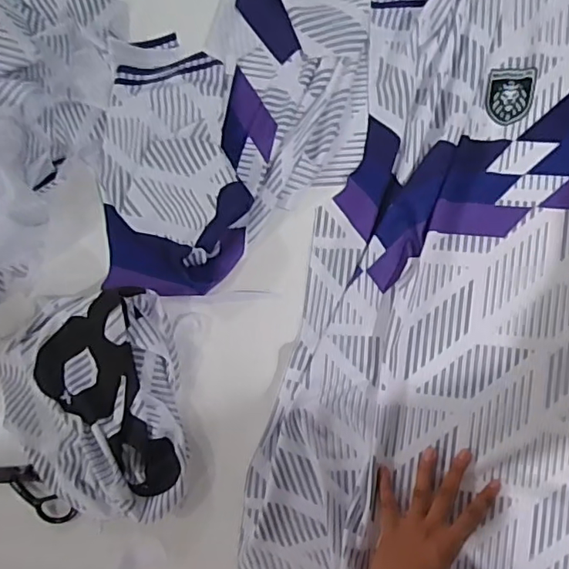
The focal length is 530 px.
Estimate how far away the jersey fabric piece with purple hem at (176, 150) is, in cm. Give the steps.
Edges: (171, 35), (184, 296)
Actual span: about 30.0 cm
Apparent span = sqrt((184 - 171)^2 + (296 - 35)^2) = 261 px
Depth = focal length * actual span / apparent span = 530 * 30.0 / 261 = 60.9 cm
